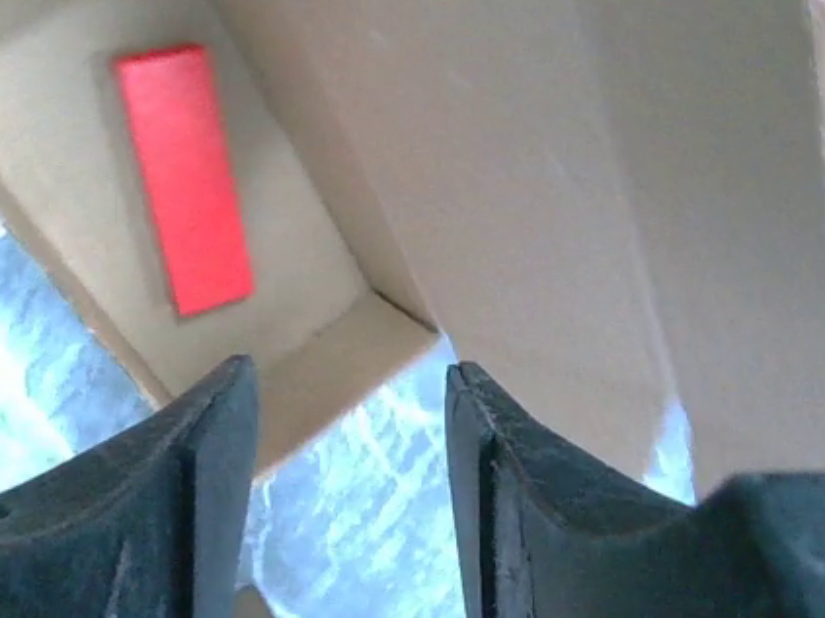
Keeping the box located at 515,53 where it is, which way must the red rectangular block located at 164,82 be moved to reach it, right or left?
[A] right
[B] left
[A]
i need to know: does the red rectangular block located at 164,82 go farther from the camera or closer to the camera when it's moved to the box located at 515,53?
[A] closer
[B] farther
[A]
